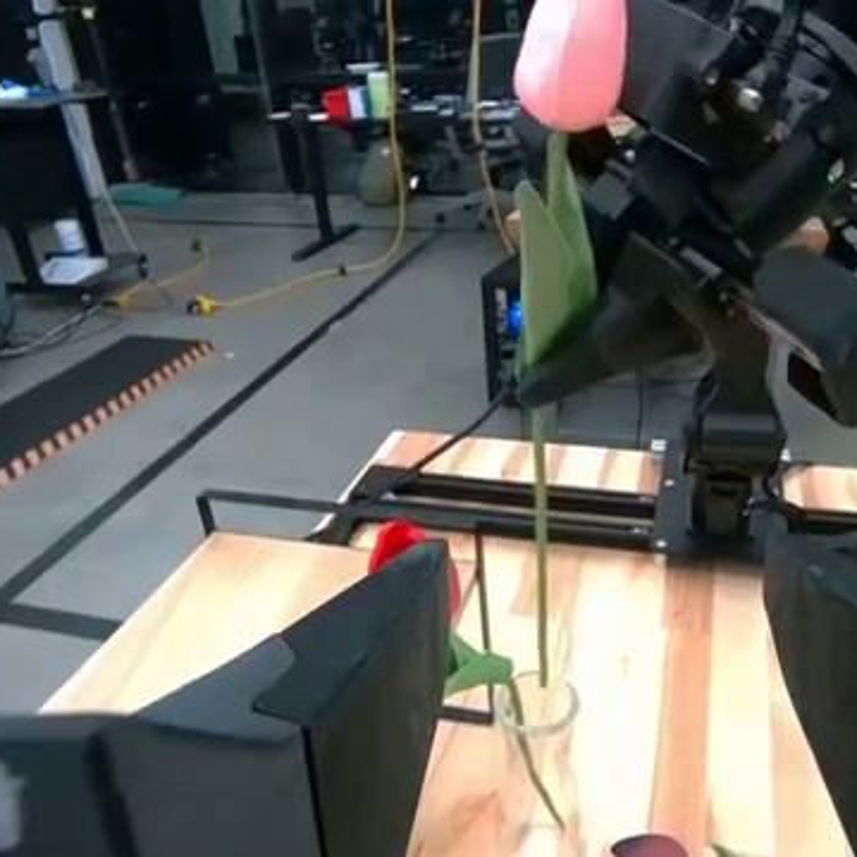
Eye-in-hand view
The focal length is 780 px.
How do I get my jaws over to the pink tulip at (571, 56)? Need all three directions. Measure in centimetres.
That's 0.3 centimeters left, 8.3 centimeters up and 15.0 centimeters forward.
